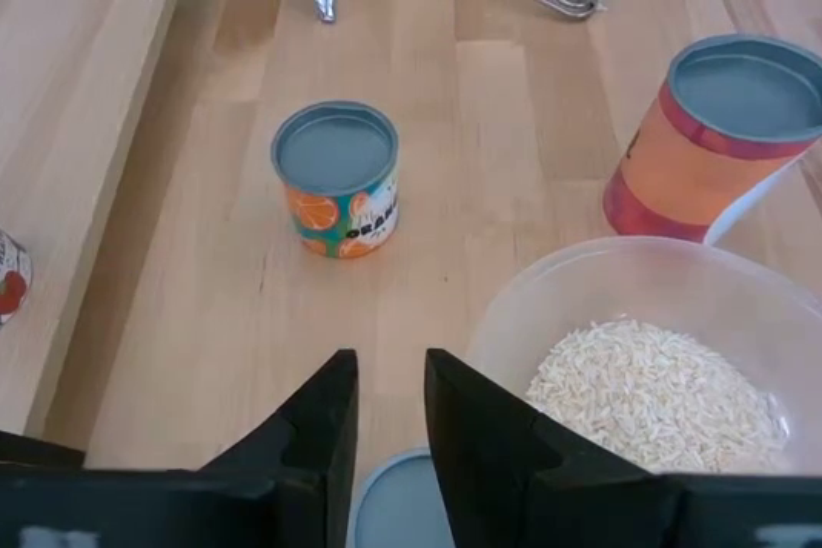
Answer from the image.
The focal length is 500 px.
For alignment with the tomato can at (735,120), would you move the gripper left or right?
Right

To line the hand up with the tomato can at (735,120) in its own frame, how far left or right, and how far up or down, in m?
Right 0.155 metres, then up 0.048 metres

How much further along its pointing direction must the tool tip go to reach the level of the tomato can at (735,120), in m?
About 0.122 metres

